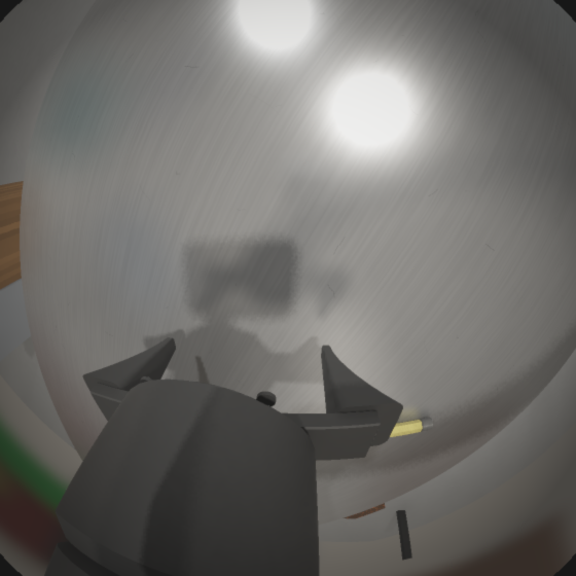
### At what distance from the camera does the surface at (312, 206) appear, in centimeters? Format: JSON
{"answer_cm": 10.3}

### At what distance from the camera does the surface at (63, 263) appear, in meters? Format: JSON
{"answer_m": 0.126}

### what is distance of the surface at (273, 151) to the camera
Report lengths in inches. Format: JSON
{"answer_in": 3.7}

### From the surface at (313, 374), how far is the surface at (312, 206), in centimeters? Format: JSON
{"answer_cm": 9.6}

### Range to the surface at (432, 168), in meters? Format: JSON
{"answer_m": 0.089}

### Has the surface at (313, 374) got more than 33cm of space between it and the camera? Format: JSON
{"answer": false}

